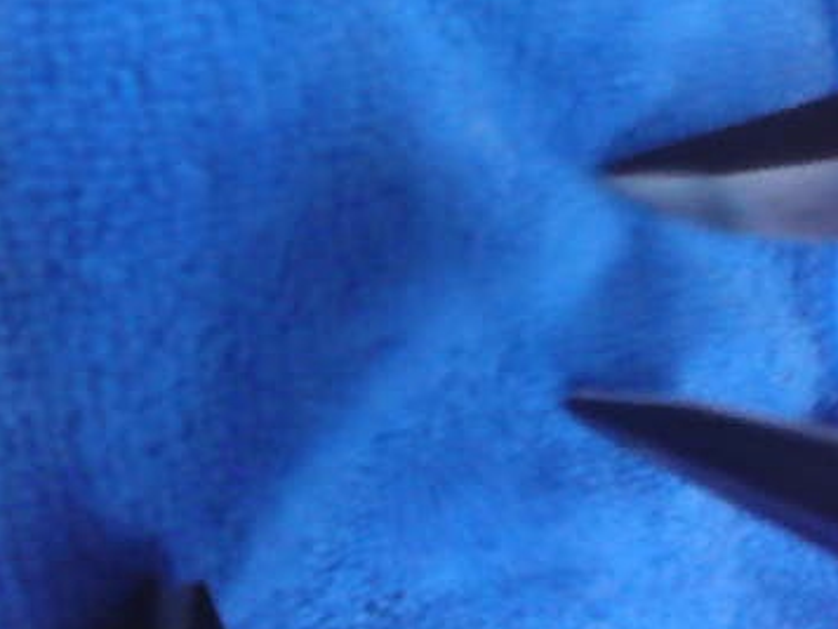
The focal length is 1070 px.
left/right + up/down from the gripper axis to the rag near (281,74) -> Right by 0.4 in; up by 1.4 in
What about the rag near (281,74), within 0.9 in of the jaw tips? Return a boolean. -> False
